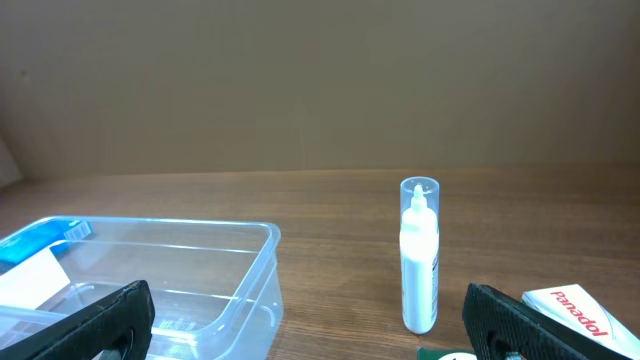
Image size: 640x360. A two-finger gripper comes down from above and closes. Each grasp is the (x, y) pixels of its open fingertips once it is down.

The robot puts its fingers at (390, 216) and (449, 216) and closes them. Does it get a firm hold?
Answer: Yes

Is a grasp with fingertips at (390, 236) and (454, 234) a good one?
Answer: No

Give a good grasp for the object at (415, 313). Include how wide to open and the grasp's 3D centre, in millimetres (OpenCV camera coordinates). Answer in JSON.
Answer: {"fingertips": [[383, 219], [456, 223]], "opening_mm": 57, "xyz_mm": [83, 35, 265]}

